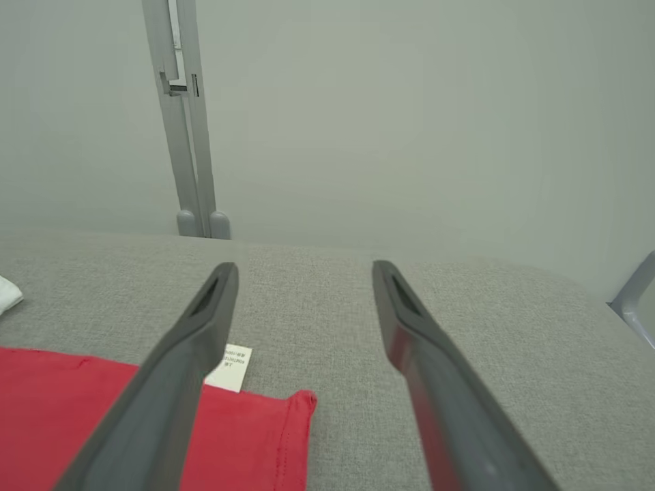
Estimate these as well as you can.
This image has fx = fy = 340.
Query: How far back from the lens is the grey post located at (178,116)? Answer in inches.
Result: 22.7 in
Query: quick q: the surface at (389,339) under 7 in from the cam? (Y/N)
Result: Y
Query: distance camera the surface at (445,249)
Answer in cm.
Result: 74.1 cm
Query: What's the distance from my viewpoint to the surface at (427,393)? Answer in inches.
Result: 2.8 in
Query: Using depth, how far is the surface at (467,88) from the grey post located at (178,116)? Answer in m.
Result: 0.492 m
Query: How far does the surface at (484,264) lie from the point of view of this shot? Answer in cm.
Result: 42.7 cm
